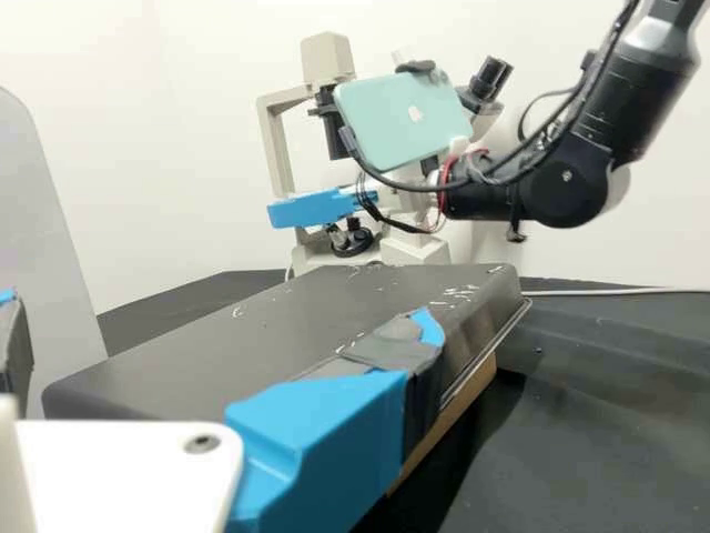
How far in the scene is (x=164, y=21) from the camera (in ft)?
3.93

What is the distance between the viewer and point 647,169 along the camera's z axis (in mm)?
708

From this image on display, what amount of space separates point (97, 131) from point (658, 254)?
3.564 ft

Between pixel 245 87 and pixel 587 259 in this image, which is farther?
pixel 245 87

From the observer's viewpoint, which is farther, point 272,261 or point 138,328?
point 272,261

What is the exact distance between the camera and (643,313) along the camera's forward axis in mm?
606

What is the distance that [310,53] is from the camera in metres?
0.76

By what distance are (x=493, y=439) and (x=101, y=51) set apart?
1.13m

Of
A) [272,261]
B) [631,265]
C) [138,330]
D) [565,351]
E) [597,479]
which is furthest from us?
[272,261]

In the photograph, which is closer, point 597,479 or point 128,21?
point 597,479

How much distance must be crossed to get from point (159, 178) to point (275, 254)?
1.097ft

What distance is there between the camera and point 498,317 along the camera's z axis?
444 millimetres

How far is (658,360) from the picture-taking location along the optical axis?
48.6 centimetres

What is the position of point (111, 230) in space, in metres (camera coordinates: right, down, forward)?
(-0.533, -0.084, 1.107)

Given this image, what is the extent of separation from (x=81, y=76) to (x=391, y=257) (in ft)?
2.63

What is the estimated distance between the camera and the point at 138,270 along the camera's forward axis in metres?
1.17

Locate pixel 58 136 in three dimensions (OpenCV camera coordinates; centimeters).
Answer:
(-59.3, -26.7, 101.4)

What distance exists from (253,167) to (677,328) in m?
0.91

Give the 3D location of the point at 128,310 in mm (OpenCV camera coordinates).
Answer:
(-490, 92, 1092)

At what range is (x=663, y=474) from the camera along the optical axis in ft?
1.12

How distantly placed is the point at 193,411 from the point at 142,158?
102.0 centimetres

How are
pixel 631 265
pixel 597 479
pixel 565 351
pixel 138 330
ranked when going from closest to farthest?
pixel 597 479
pixel 565 351
pixel 631 265
pixel 138 330

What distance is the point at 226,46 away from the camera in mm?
1120
